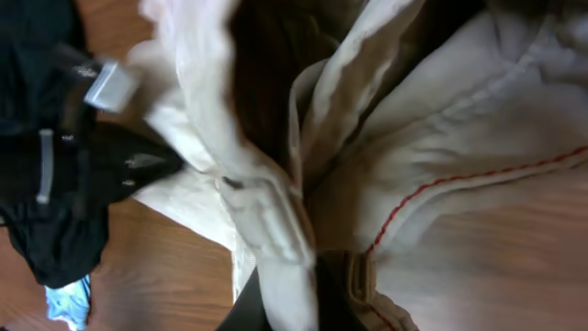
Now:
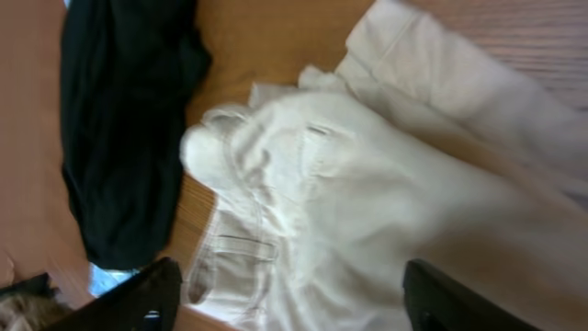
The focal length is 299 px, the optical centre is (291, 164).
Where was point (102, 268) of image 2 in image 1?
[54, 288]
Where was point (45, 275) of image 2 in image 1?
[2, 328]
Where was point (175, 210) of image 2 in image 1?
[106, 207]
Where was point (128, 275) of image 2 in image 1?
[80, 285]
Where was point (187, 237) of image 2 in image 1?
[120, 227]
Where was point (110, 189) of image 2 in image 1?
[43, 205]
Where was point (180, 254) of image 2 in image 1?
[118, 244]
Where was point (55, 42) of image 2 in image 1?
out of view
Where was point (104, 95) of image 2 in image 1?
[20, 125]
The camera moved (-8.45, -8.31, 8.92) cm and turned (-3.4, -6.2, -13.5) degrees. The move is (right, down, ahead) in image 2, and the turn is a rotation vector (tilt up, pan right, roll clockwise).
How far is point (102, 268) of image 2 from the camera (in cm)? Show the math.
Same point in image 1: (54, 288)
Lens distortion: small
Without the rotation = (54, 288) rotated by (3.4, 6.2, 13.5) degrees = (88, 210)
Disparity in y = 210 - 268 = -58 px
Pixels from centre = 210 - 164 = 46 px
Depth = (focal length * move down - pixels from centre * move ahead) / disparity = (299 * (-8.31) - 46 * 8.92) / (-58) = (-2484.69 - 410.32) / (-58) = -2895.01 / (-58) = 49.9 cm
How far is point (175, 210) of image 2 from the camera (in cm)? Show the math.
Same point in image 1: (106, 207)
Lens distortion: small
Without the rotation = (106, 207) rotated by (3.4, 6.2, 13.5) degrees = (146, 149)
Disparity in y = 149 - 210 = -61 px
Pixels from centre = 149 - 164 = -15 px
Depth = (focal length * move down - pixels from centre * move ahead) / disparity = (299 * (-8.31) - (-15) * 8.92) / (-61) = (-2484.69 - (-133.8)) / (-61) = -2350.89 / (-61) = 38.5 cm
